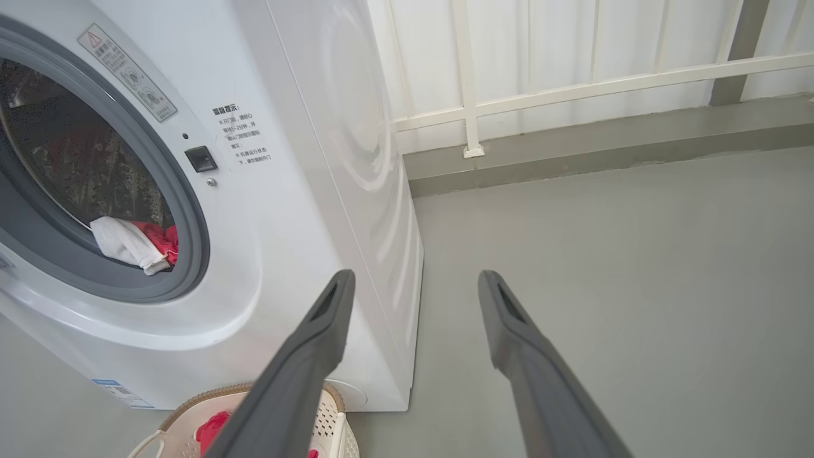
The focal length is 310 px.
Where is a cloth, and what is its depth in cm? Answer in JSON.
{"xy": [125, 245], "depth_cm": 44.0}
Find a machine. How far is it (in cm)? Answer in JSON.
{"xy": [196, 112], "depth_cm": 23.7}
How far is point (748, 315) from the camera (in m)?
0.49
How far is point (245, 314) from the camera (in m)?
0.39
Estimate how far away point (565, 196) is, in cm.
88.8
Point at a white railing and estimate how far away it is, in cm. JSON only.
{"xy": [425, 118], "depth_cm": 103.1}
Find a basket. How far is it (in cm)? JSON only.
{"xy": [187, 422], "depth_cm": 45.6}
